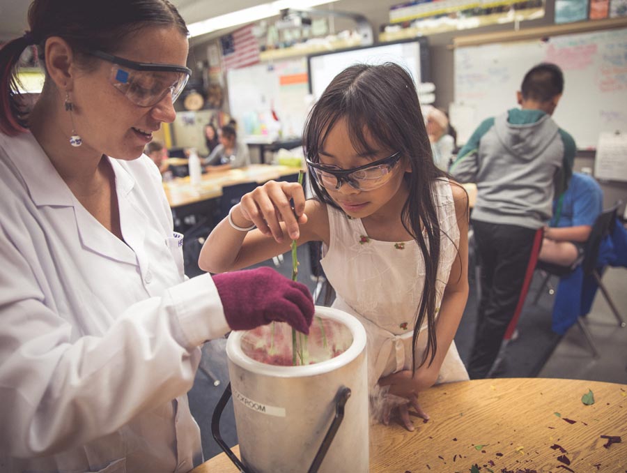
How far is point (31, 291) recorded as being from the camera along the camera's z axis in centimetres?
66

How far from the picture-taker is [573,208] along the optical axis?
3311mm

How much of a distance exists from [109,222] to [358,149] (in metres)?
0.57

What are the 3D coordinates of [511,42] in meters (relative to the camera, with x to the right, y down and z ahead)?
(2.12, -2.07, 4.71)

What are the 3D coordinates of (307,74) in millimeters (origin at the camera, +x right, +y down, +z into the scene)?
(-93, -2533, 6918)

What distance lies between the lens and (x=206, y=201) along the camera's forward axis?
14.5 ft

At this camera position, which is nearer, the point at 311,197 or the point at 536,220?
the point at 311,197

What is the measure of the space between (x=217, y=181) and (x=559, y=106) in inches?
147

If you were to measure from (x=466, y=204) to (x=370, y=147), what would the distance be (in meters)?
0.43

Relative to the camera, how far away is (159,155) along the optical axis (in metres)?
5.38

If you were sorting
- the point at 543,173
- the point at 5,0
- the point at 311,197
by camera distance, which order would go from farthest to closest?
the point at 543,173 > the point at 311,197 > the point at 5,0

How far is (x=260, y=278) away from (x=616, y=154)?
4.89 metres

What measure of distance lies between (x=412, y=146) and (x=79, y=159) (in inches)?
29.0

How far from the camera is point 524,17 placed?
4.62 metres

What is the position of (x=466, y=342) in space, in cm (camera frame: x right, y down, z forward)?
(116, 80, 334)

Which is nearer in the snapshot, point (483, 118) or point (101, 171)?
point (101, 171)

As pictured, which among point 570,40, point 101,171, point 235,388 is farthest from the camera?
point 570,40

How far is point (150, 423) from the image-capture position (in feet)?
3.02

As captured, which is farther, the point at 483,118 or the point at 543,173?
the point at 483,118

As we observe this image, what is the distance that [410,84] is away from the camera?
1.09 m

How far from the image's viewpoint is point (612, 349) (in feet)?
10.1

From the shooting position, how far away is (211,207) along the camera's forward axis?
450 centimetres

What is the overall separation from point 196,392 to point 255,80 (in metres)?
6.57
